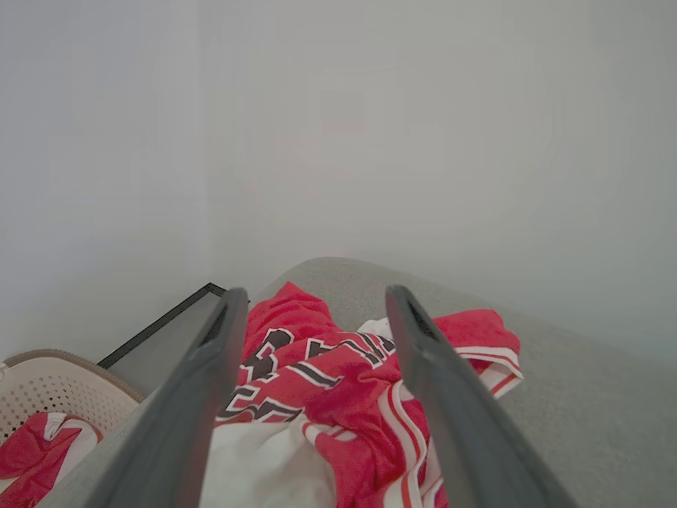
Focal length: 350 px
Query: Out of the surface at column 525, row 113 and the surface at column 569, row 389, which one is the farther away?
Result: Looks like the surface at column 525, row 113.
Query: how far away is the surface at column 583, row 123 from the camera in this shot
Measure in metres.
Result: That's 0.405 m.
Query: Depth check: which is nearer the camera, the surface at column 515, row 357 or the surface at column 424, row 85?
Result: The surface at column 515, row 357 is nearer.
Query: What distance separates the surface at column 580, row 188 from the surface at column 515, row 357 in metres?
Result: Close to 0.296 m.
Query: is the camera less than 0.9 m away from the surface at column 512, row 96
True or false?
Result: True.
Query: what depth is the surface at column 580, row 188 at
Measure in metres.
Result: Around 0.438 m.
